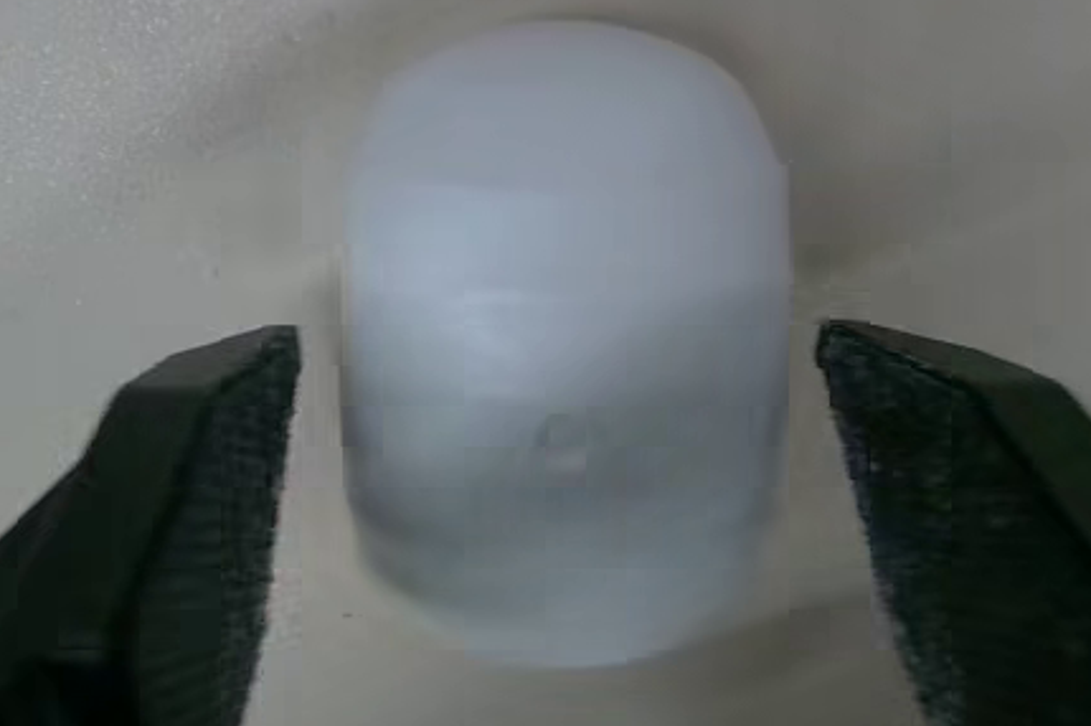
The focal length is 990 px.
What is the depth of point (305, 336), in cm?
11.0
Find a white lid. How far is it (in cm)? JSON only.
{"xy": [561, 257], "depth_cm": 8.0}
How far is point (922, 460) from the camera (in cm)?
7.9
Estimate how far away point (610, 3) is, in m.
0.10
